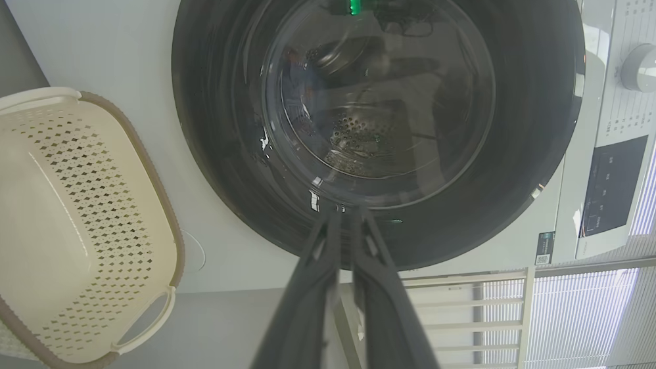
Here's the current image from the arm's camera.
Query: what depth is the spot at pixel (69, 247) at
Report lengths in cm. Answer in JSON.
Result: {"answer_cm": 49}
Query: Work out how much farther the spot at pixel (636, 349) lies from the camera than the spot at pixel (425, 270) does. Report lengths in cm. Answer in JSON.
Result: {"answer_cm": 113}
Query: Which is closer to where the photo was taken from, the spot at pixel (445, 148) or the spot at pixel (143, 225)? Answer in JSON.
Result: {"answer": "spot at pixel (445, 148)"}
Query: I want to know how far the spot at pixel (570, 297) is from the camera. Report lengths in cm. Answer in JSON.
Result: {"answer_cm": 156}
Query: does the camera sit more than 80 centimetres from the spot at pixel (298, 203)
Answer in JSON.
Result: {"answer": false}
